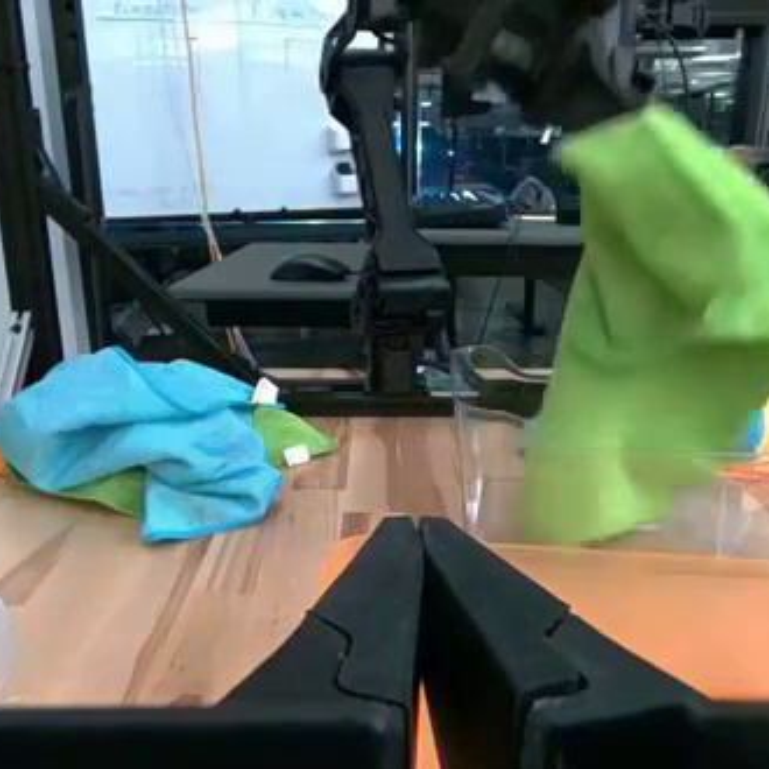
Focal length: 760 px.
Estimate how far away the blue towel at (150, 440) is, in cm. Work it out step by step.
Actual size ≈ 19.1 cm
Edge pixels: (35, 385), (273, 499)
Apparent size = √((273 - 35)² + (499 - 385)²) = 264 px
Depth = focal length × actual size / apparent size = 760 × 19.1 / 264 = 55.0 cm
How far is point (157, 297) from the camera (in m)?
0.753
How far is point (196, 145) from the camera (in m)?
3.050
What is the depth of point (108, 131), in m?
2.978
